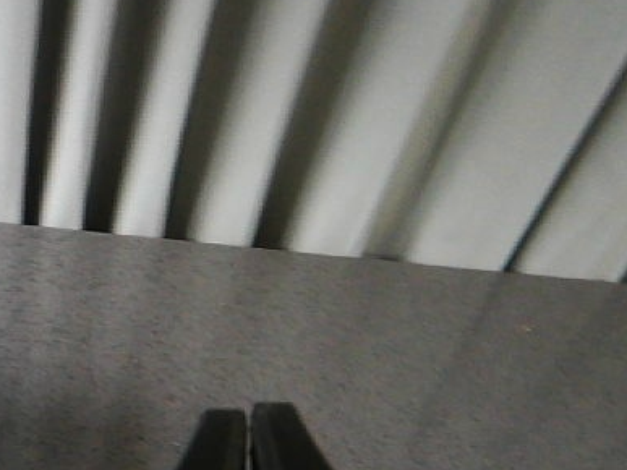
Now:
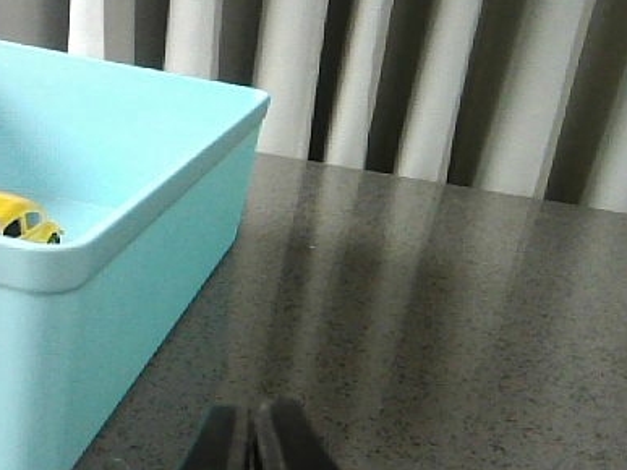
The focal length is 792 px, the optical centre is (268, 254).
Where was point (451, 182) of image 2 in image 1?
[170, 229]
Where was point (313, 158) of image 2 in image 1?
[28, 219]
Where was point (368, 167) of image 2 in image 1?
[85, 226]
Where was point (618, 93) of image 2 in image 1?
[316, 158]
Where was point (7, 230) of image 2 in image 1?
out of view
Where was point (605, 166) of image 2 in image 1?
[305, 219]
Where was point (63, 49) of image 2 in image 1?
out of view
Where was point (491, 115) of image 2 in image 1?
[204, 176]
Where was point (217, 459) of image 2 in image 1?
on the gripper
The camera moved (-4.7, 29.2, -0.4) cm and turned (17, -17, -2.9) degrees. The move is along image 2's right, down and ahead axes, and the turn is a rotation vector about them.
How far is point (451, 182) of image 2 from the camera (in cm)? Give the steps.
Same point in image 1: (170, 229)
Lens distortion: small
Corrected for the turn = (170, 229) rotated by (-17, 17, 2.9) degrees = (405, 472)
Shift in y = 472 − 182 = 290 px
Pixels from centre = 472 − 254 = 218 px
Depth = (focal length × move down − pixels from centre × move ahead) ÷ shift = (792 × 29.2 − 218 × (-0.4)) ÷ 290 = (23126.4 − (-87.2)) ÷ 290 = 23213.6 ÷ 290 = 80.0 cm
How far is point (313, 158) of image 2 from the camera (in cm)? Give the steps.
Same point in image 1: (28, 219)
Lens distortion: small
Corrected for the turn = (28, 219) rotated by (-17, 17, 2.9) degrees = (264, 450)
Shift in y = 450 − 158 = 292 px
Pixels from centre = 450 − 254 = 196 px
Depth = (focal length × move down − pixels from centre × move ahead) ÷ shift = (792 × 29.2 − 196 × (-0.4)) ÷ 292 = (23126.4 − (-78.4)) ÷ 292 = 23204.8 ÷ 292 = 79.5 cm
